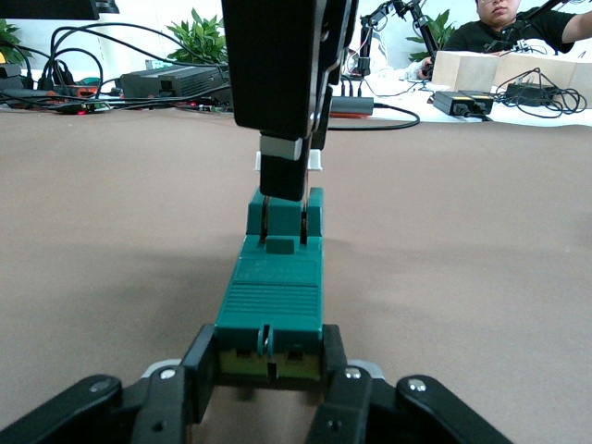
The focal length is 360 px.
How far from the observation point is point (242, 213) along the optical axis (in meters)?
0.292

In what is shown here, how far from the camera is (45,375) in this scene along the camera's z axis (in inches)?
6.10

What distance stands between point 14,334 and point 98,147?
12.99 inches

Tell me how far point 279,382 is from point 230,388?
0.81 inches

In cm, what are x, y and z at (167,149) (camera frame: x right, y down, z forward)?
(-16.2, -9.5, 44.2)

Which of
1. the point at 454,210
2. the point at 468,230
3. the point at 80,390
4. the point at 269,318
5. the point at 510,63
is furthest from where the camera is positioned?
the point at 510,63

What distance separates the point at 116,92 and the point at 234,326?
84.3cm

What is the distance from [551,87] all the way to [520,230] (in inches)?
26.69

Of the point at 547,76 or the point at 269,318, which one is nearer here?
the point at 269,318

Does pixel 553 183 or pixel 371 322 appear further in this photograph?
pixel 553 183

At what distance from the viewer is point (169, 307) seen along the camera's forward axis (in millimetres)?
193

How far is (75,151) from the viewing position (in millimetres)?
434

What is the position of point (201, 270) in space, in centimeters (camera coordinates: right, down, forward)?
(-6.1, 2.8, 22.3)

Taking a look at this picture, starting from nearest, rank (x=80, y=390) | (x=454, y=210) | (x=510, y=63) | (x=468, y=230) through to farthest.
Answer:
(x=80, y=390) → (x=468, y=230) → (x=454, y=210) → (x=510, y=63)

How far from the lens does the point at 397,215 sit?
0.294 meters

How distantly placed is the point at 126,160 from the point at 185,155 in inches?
2.56

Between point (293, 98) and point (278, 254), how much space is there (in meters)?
0.079

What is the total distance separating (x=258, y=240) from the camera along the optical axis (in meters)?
0.193

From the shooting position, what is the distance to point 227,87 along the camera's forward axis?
62.1 centimetres

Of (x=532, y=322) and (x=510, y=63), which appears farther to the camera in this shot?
(x=510, y=63)

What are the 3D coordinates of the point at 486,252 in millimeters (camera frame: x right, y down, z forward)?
(129, 18, 245)

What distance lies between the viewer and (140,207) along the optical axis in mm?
300

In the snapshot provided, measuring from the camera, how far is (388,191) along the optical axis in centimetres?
33.7
